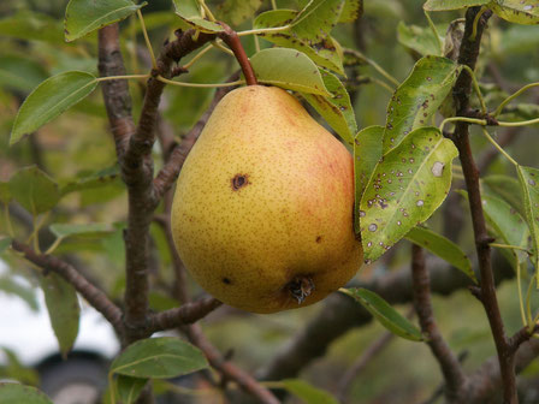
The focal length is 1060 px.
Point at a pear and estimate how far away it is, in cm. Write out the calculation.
Pixel: (267, 206)
Edges: (250, 85), (279, 309)
Apparent size = √((279 − 250)² + (309 − 85)²) = 226 px
Real size ≈ 8.5 cm
Depth = focal length × real size ÷ apparent size = 1060 × 8.5 ÷ 226 = 39.9 cm
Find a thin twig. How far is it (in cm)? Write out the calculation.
Pixel: (114, 88)
Edges: (107, 25), (123, 154)
Apparent size = √((123 − 107)² + (154 − 25)²) = 130 px
Real size ≈ 6.2 cm
Depth = focal length × real size ÷ apparent size = 1060 × 6.2 ÷ 130 = 50.6 cm
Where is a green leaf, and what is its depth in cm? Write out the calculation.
Pixel: (404, 189)
Edges: (365, 257), (440, 134)
Apparent size = √((440 − 365)² + (257 − 134)²) = 144 px
Real size ≈ 5.4 cm
Depth = focal length × real size ÷ apparent size = 1060 × 5.4 ÷ 144 = 39.8 cm
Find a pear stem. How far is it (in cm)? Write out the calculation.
Pixel: (238, 53)
Edges: (221, 22), (255, 84)
Apparent size = √((255 − 221)² + (84 − 22)²) = 71 px
Real size ≈ 2.8 cm
Depth = focal length × real size ÷ apparent size = 1060 × 2.8 ÷ 71 = 41.8 cm
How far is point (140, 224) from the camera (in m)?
0.474
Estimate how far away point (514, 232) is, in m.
0.491
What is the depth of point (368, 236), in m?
0.384
